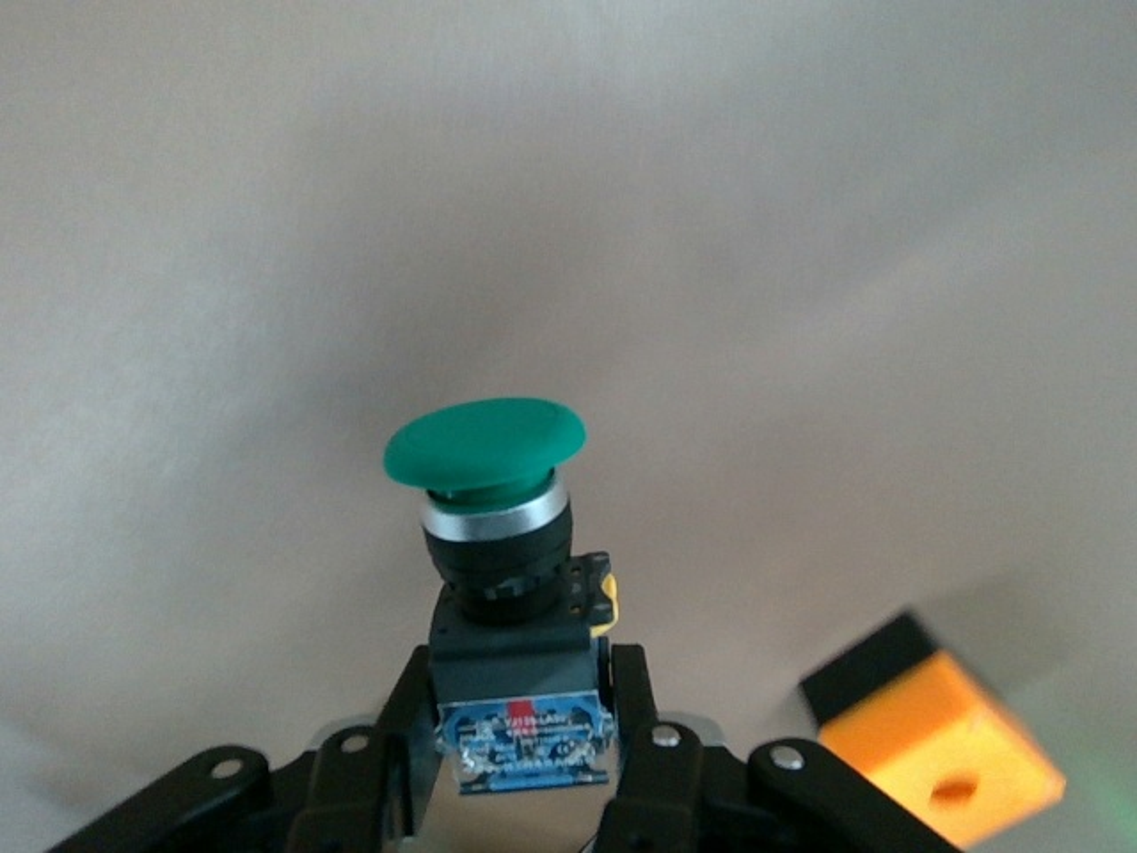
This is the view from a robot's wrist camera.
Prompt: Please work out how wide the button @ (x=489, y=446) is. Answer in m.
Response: 0.036

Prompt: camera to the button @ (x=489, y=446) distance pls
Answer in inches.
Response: 4.9

